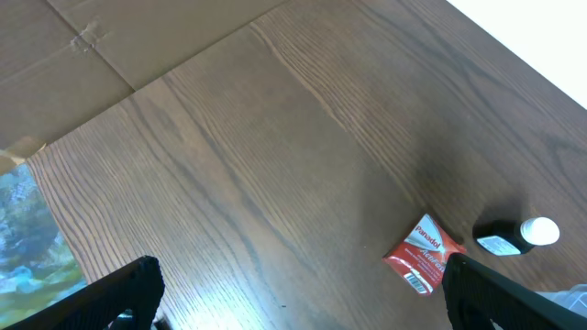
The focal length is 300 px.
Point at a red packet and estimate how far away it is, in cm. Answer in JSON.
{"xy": [418, 257], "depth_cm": 39.5}
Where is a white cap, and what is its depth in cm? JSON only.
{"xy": [538, 228], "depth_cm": 33.3}
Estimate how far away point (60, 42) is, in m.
0.571
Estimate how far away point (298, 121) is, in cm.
50.6
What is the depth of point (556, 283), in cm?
41.5
